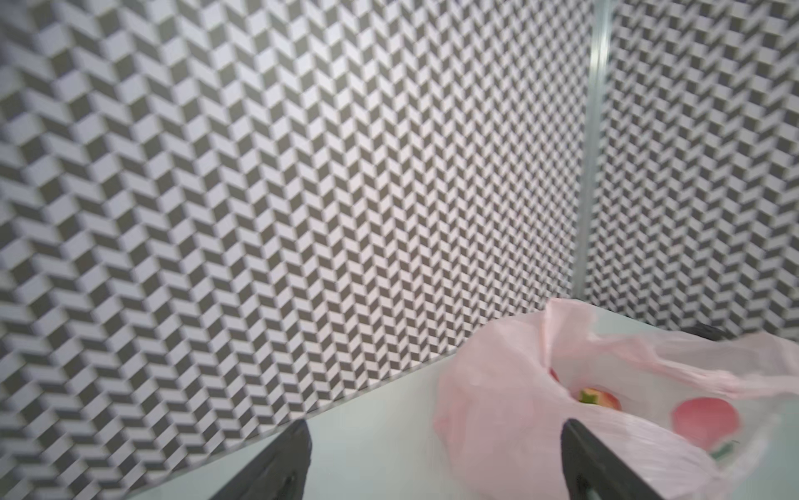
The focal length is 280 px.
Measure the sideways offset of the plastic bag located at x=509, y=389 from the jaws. Right by 89 millimetres.
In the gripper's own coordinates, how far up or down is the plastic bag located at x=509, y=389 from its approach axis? Down by 141 millimetres.
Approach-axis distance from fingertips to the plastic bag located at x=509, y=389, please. 138 millimetres.
